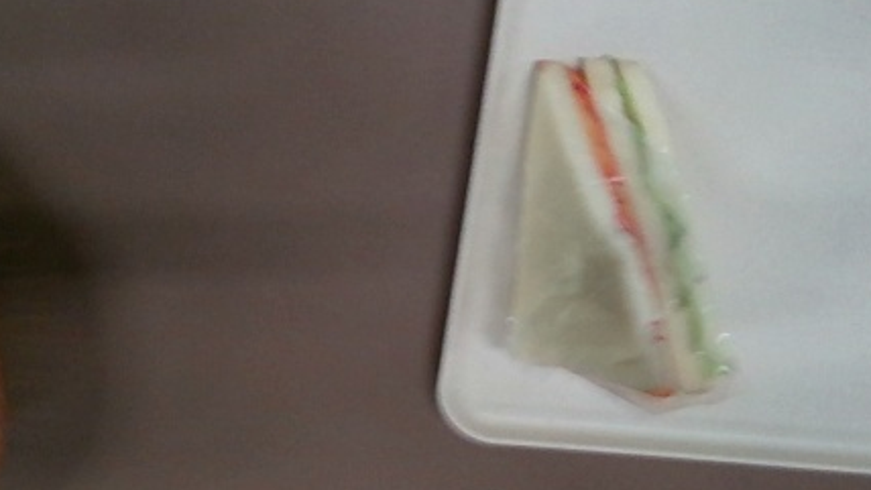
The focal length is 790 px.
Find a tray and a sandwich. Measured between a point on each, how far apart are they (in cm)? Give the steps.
Tray: at (831, 120), depth: about 36.2 cm
Sandwich: at (611, 232), depth: about 36.0 cm
Offset across the image: about 11.5 cm
Depth offset = 36.2 - 36.0 = 0.2 cm
Distance = sqrt(offset across the image^2 + depth offset^2) = sqrt(11.5^2 + 0.2^2) = 11.5 cm
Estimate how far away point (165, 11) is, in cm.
34.7
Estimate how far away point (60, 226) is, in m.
0.382
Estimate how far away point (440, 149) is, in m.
0.368
